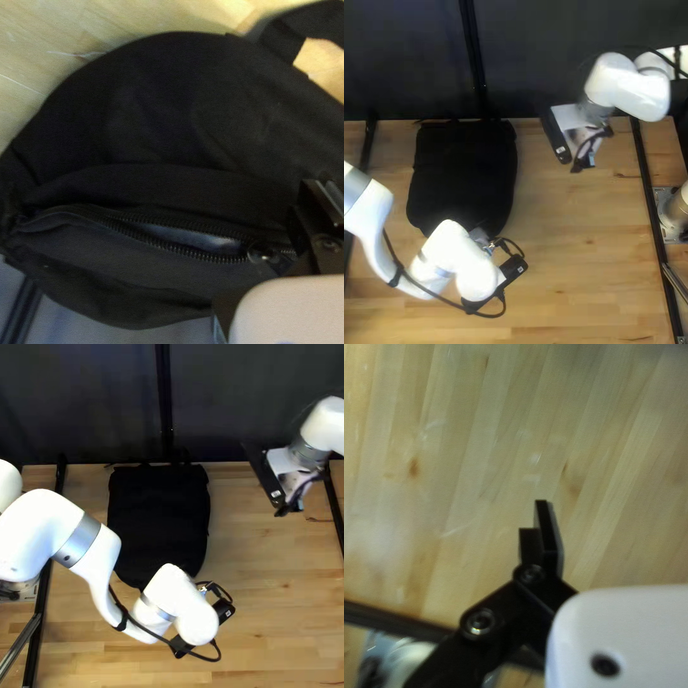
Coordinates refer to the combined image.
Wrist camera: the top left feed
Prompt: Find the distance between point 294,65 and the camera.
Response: 0.22 m or so.

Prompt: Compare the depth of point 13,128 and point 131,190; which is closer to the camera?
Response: Point 131,190 is the nearer one.

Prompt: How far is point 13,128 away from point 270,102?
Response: Looks like 0.27 m.

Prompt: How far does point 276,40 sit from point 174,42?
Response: Around 0.06 m.

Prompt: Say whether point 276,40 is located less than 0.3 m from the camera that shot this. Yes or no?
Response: Yes.

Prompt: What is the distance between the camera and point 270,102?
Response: Roughly 0.20 m from the viewpoint.

